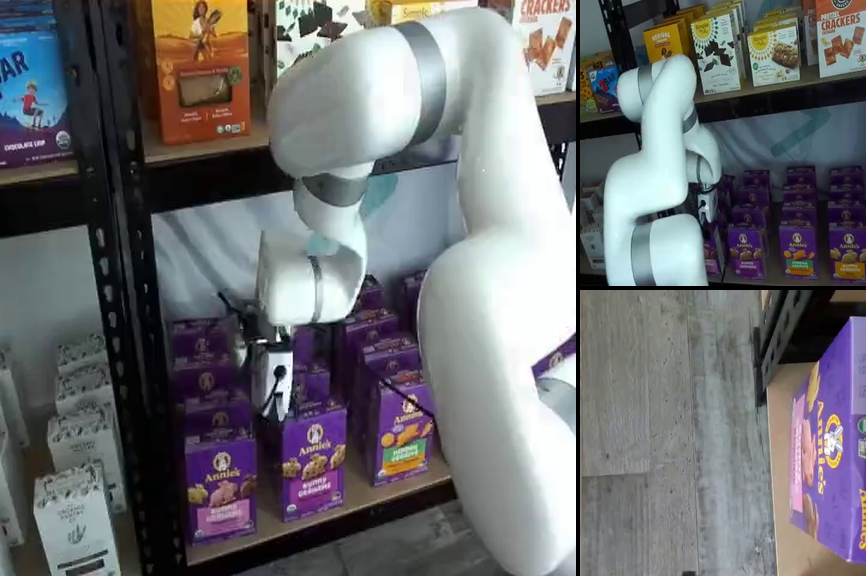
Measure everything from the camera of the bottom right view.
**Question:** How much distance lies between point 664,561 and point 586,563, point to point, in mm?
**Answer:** It comes to 95 millimetres.

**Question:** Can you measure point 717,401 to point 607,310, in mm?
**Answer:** Looks like 192 millimetres.

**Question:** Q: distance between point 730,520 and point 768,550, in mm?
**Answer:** About 60 millimetres, straight-line.

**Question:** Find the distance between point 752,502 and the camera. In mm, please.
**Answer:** Point 752,502 sits about 454 millimetres away.

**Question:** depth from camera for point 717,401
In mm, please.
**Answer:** Depth: 474 millimetres.

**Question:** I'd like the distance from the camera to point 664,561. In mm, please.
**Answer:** 444 millimetres, roughly.

